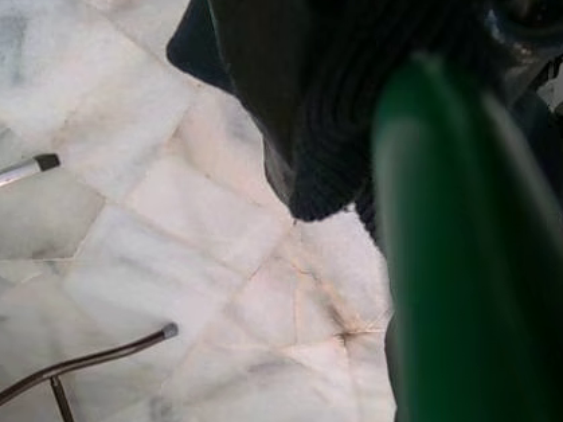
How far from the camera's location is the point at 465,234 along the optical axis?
67 millimetres

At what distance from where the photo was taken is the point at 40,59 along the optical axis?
2.884 feet

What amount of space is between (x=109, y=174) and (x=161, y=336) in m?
0.328

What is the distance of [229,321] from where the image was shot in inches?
41.03

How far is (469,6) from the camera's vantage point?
71 millimetres

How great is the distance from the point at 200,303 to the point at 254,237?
0.192 metres

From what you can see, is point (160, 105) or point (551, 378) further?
point (160, 105)

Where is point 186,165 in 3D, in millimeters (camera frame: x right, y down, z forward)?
(-154, -72, 906)

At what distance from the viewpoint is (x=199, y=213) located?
37.05 inches

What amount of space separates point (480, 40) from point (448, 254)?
31mm

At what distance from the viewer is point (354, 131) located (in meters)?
0.085

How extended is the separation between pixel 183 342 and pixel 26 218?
371 mm

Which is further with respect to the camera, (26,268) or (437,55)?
(26,268)

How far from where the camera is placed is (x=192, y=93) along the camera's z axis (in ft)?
2.785

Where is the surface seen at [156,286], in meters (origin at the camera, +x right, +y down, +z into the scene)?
(-0.234, 0.146, 1.034)

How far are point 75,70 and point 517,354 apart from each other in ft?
3.000

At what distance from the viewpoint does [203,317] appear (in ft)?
3.439

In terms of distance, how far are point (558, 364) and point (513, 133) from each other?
35 mm

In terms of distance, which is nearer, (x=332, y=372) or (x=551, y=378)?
(x=551, y=378)

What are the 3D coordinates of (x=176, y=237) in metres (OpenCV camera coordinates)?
(-0.184, 0.049, 0.974)

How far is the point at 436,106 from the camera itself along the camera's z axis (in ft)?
0.243
